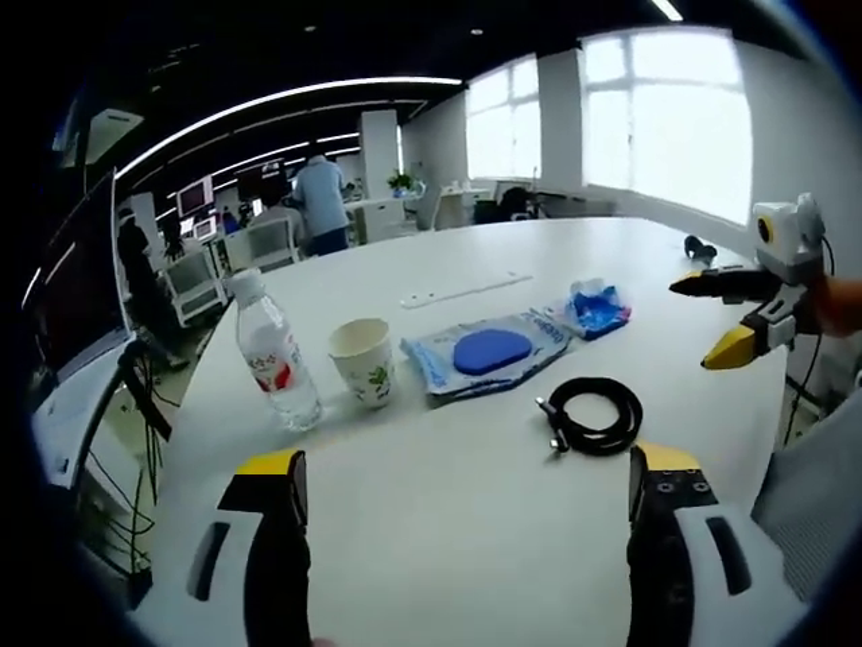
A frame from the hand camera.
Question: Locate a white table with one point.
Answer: column 445, row 526

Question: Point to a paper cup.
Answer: column 365, row 361

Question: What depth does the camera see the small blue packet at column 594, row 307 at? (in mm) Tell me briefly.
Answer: The depth of the small blue packet at column 594, row 307 is 441 mm.

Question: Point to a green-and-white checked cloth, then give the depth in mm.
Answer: I can't spot any green-and-white checked cloth.

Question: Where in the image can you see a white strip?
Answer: column 465, row 290

